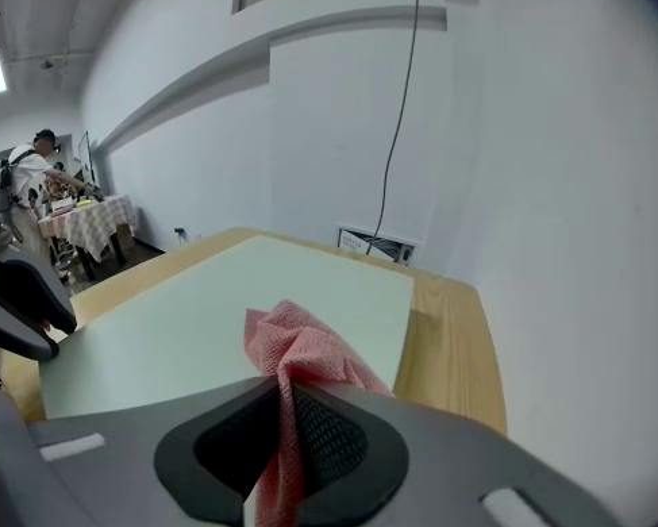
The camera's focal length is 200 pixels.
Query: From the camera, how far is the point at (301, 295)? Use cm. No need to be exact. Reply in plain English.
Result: Approximately 19 cm.
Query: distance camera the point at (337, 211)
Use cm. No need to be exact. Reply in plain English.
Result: 80 cm or so.
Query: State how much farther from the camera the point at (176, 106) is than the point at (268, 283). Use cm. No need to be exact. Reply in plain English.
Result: By about 80 cm.
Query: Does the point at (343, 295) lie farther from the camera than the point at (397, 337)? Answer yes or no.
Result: yes
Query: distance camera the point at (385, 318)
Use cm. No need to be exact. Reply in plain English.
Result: That's 18 cm.
